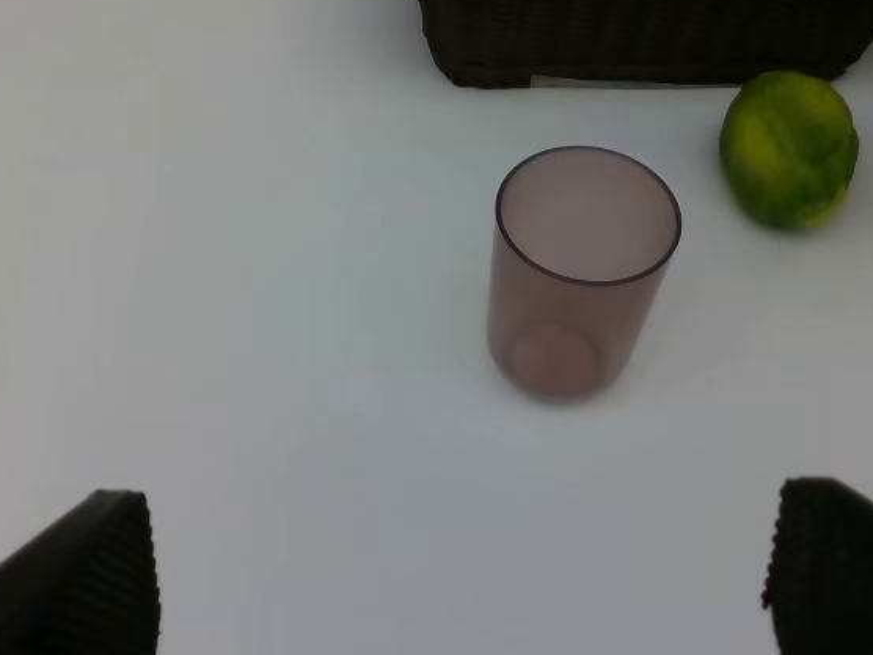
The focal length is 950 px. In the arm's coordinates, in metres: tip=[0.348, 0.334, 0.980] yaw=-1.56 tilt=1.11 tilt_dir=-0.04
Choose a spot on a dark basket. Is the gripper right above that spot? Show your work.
Dark basket: pixel (633, 19)
Where the gripper would land: below the image
Error right in the image ≈ 0.115 m
Error up in the image ≈ 0.354 m
Image right, in the arm's axes = (cos(yaw), sin(yaw)) = (cos(-1.56), sin(-1.56)) = (0.011, -1.000)
Image up, in the arm's axes = (-sin(yaw), cos(yaw)) = (1.000, 0.011)
Move = error right × image right + error up × image up = 0.115 × (0.011, -1.000) + 0.354 × (1.000, 0.011) = (0.355, -0.111) m
Goal = tip + move = (0.348, 0.334) + (0.355, -0.111) = (0.703, 0.223) m
Distance to move = √(0.355² + (-0.111)²) = 0.372 m
Lined up (within 0.02 m)? 0.372 ≥ 0.02, so no
